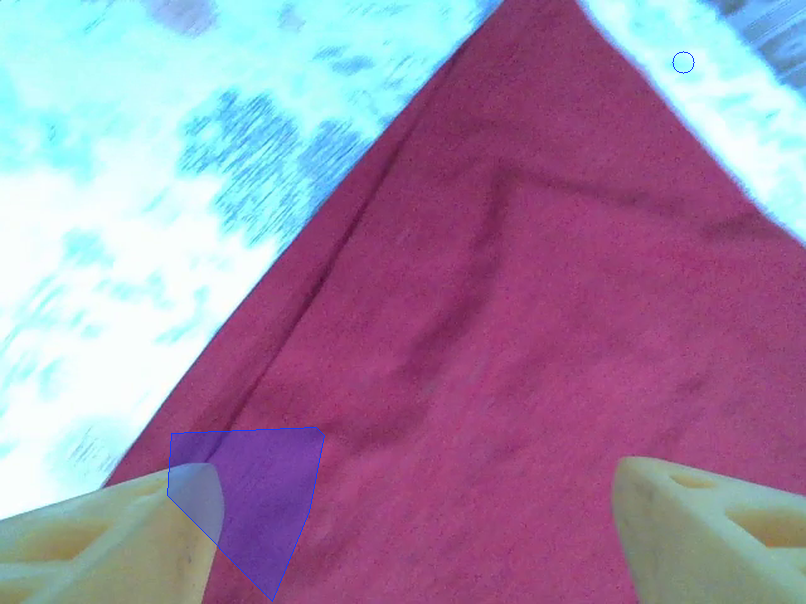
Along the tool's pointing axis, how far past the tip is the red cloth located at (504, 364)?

That'd be 14.9 cm.

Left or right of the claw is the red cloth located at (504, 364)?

Going by the photo, right.

